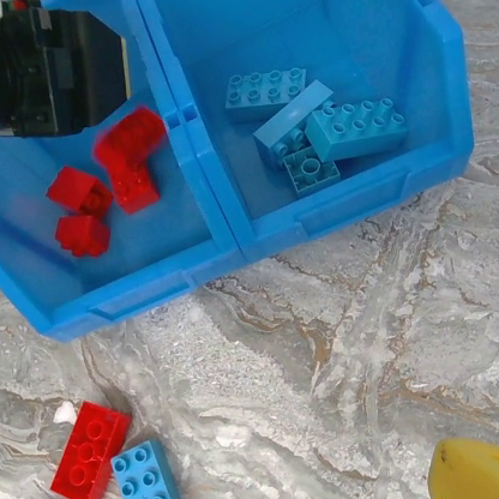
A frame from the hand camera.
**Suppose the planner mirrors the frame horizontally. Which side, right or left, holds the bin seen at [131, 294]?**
right

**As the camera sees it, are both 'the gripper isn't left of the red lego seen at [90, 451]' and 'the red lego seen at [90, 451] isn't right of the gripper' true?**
yes

